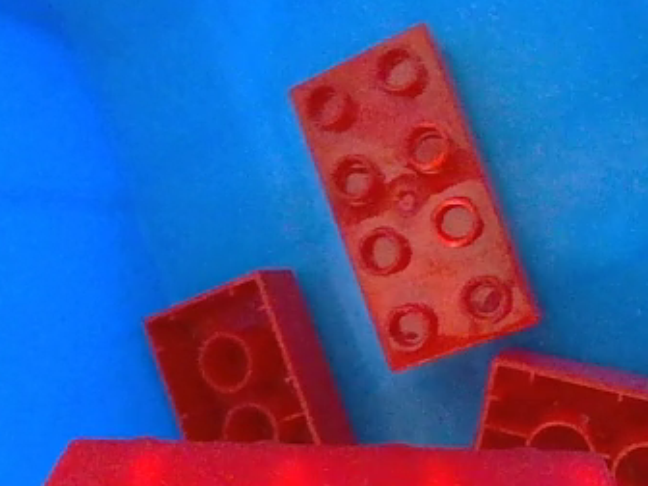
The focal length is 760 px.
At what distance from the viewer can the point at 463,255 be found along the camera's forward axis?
15.0 centimetres

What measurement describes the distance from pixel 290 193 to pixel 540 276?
6.0 centimetres

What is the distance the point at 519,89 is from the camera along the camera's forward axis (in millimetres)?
165

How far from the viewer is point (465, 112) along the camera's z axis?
0.552 feet

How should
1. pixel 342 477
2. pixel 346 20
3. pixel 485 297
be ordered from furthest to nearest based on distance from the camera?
pixel 346 20 > pixel 485 297 > pixel 342 477

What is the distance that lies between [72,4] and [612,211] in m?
0.14

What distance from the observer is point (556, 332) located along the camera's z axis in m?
0.16

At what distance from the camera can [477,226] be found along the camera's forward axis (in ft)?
0.48

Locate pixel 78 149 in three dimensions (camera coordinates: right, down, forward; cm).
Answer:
(-5.9, -2.2, 18.5)

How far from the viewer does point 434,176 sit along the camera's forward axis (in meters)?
0.15

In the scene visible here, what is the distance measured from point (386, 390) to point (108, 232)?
7.6 centimetres

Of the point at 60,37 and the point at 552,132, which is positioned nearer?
the point at 552,132

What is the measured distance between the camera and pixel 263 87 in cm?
18.4

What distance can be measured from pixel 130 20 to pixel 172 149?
0.112 feet

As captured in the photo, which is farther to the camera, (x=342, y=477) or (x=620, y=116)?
(x=620, y=116)

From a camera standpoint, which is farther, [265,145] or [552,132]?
[265,145]

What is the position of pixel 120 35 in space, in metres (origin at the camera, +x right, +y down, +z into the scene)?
(-0.051, -0.052, 0.196)

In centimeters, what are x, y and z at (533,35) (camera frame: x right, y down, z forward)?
(4.4, -4.3, 16.4)

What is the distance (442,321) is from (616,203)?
0.04 meters

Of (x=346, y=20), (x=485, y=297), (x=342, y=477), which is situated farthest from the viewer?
(x=346, y=20)

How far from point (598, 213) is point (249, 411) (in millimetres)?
85

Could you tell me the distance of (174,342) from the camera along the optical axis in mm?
167

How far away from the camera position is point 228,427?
0.528 feet
